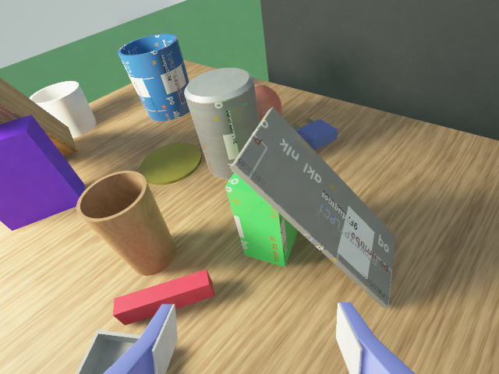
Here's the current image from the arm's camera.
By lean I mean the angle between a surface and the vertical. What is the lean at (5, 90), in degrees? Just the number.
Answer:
0
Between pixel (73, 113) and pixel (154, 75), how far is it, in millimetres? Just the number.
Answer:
154
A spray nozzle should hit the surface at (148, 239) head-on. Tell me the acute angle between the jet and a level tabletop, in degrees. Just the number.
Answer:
3
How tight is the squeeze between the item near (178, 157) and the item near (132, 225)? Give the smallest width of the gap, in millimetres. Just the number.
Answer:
81
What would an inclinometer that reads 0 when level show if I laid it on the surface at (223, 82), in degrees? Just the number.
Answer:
0
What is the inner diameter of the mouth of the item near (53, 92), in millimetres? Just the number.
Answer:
68
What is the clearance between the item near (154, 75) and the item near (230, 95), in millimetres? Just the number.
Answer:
130
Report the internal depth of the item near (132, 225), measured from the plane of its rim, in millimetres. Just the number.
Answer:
81
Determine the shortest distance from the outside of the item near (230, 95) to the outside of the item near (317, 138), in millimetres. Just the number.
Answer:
51
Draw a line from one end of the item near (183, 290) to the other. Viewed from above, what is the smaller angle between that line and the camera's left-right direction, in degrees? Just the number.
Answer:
15
